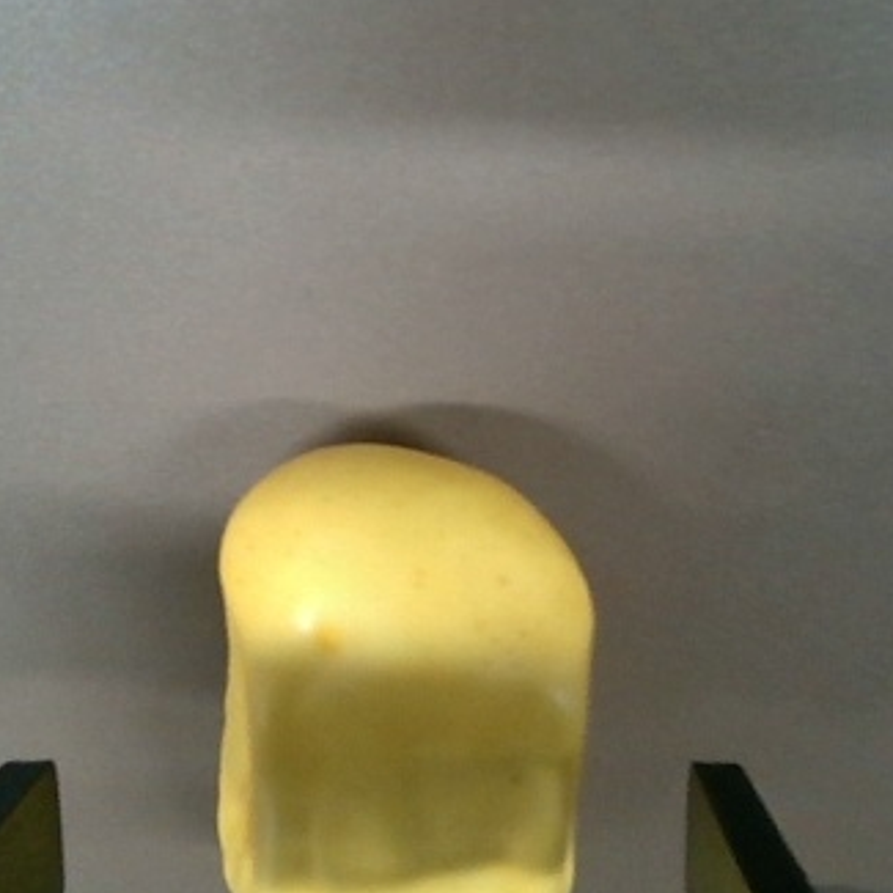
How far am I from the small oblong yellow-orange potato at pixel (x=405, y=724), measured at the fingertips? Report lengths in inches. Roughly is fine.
2 inches.
